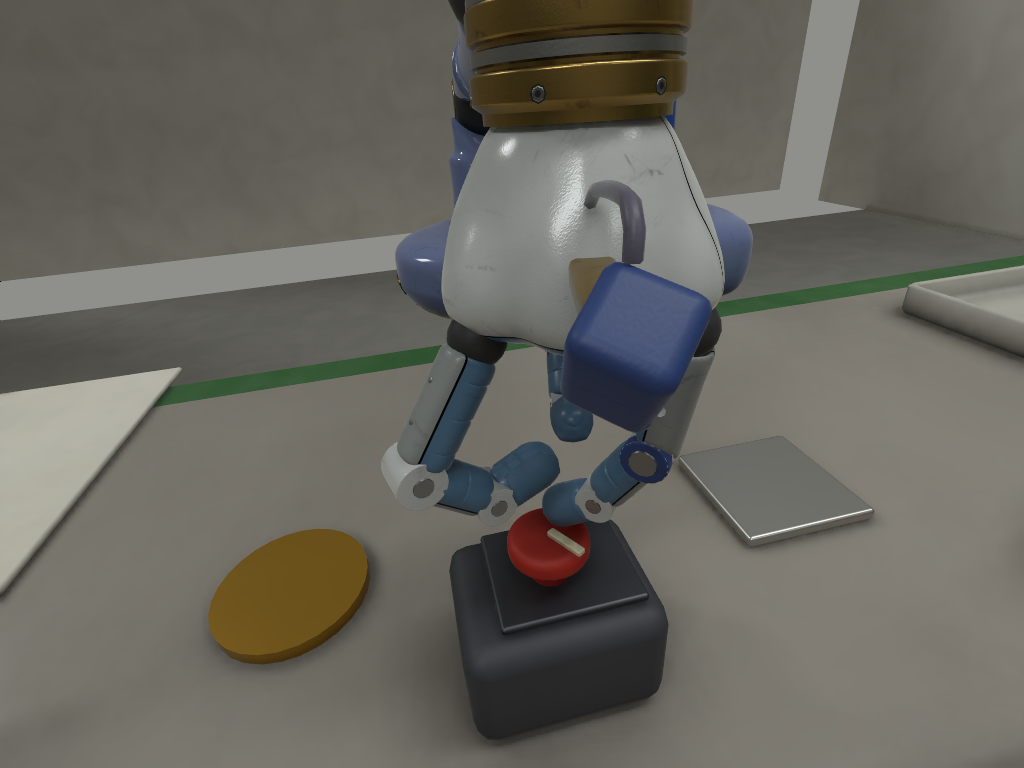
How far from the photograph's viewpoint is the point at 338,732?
0.770ft

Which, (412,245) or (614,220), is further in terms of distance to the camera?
(412,245)

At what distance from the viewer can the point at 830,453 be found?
0.385 meters

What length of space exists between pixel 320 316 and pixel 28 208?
357.8 cm

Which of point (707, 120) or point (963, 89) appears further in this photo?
point (707, 120)

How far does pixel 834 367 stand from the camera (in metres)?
0.500

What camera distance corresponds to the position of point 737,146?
570.9 centimetres

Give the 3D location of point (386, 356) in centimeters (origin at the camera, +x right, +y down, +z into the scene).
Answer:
(-14.9, -3.3, 60.0)

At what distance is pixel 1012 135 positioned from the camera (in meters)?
3.582

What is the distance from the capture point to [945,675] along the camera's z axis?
0.779 feet

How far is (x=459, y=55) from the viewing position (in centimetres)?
55.8

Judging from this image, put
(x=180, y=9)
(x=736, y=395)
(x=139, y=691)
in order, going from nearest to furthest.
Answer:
1. (x=139, y=691)
2. (x=736, y=395)
3. (x=180, y=9)

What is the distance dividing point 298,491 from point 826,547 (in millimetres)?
367

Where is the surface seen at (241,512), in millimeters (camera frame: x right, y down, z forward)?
(-201, 95, 374)

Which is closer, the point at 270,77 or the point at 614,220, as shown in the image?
the point at 614,220

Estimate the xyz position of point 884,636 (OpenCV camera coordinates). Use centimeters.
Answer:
(18.9, 12.8, 25.6)

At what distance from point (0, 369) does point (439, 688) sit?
12.793 ft

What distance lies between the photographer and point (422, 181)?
516.8 centimetres

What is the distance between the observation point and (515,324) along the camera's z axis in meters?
0.139

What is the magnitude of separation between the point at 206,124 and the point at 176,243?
116.7 centimetres

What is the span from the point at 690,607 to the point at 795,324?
440mm

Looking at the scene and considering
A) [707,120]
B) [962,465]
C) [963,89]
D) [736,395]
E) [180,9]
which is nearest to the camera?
[962,465]

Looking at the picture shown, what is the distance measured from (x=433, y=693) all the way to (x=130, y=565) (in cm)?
23.5
